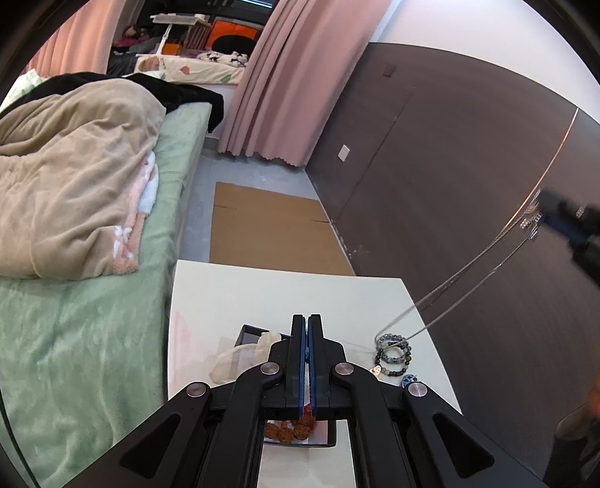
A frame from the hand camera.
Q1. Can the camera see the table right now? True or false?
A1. True.

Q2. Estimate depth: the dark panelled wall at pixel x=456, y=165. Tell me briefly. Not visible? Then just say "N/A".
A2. Close to 0.688m.

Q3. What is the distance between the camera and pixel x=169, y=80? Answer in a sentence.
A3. Its depth is about 1.075m.

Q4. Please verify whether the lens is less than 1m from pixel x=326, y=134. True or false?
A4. False.

